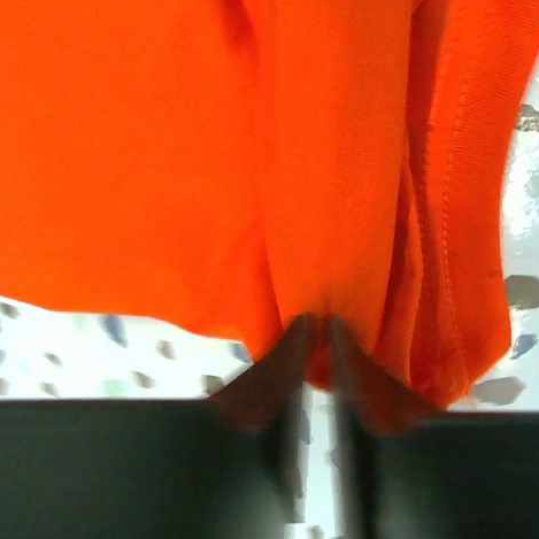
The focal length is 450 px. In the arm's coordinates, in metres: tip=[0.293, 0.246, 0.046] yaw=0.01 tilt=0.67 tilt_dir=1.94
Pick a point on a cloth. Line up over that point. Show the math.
Cloth: at (175, 162)
Spot straight below the gripper: (316, 326)
Gap right in the image ≈ -0.063 m
Gap up in the image ≈ 0.052 m
Image right, in the arm's axes = (cos(yaw), sin(yaw)) = (cos(0.01), sin(0.01)) = (1.000, 0.010)
Image up, in the arm's axes = (-sin(yaw), cos(yaw)) = (-0.010, 1.000)
Move = gap right × image right + gap up × image up = -0.063 × (1.000, 0.010) + 0.052 × (-0.010, 1.000) = (-0.064, 0.051) m
New position = tip + move = (0.293, 0.246) + (-0.064, 0.051) = (0.229, 0.297) m
Distance to move = √((-0.064)² + 0.051²) = 0.082 m
Lined up before moving (within 0.02 m)? 0.082 ≥ 0.02, so no
